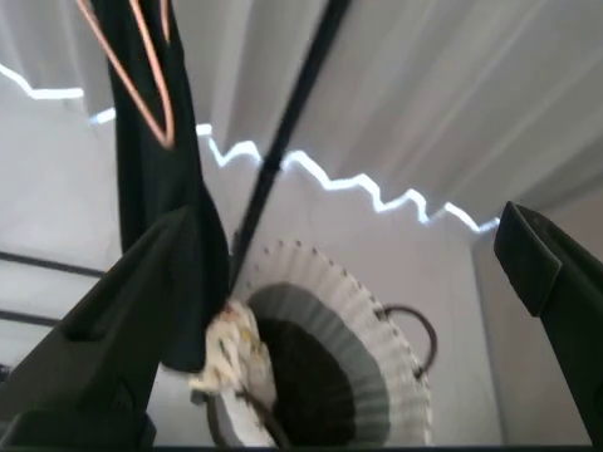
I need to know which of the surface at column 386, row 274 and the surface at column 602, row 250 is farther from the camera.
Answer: The surface at column 386, row 274
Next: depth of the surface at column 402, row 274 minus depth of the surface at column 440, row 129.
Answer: 19.2cm
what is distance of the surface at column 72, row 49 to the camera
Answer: 110.4cm
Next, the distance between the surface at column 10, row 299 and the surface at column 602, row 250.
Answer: 151.1cm
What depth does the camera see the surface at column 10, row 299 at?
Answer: 99.1cm
